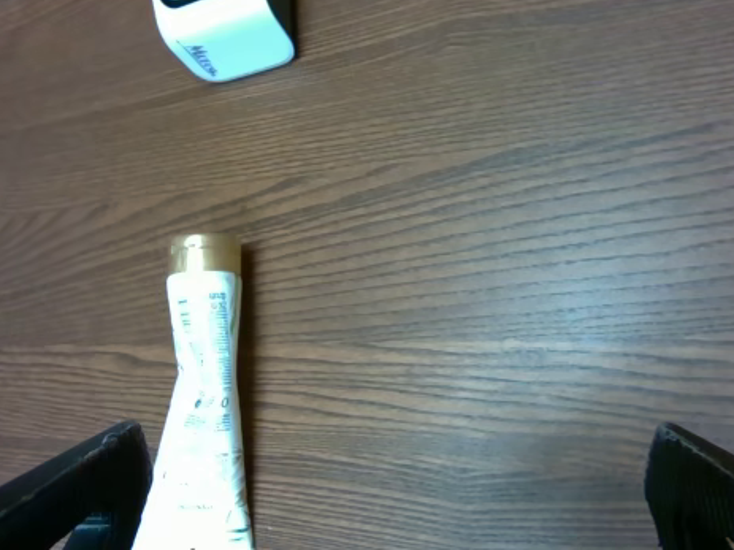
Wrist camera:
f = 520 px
how far is the hand from the white scanner at the finger tips
[cm] Answer in JSON.
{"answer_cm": 34.9}
Tool tip moves 7 centimeters along its heading. Still short of the white tube afterwards? Answer in JSON.
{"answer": true}
If you want to line up with the white tube, is it a left or a right move? Answer in JSON.
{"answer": "left"}
Identify whether the end effector should move up or down in the wrist image to point at the white tube. Answer in JSON.
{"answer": "down"}
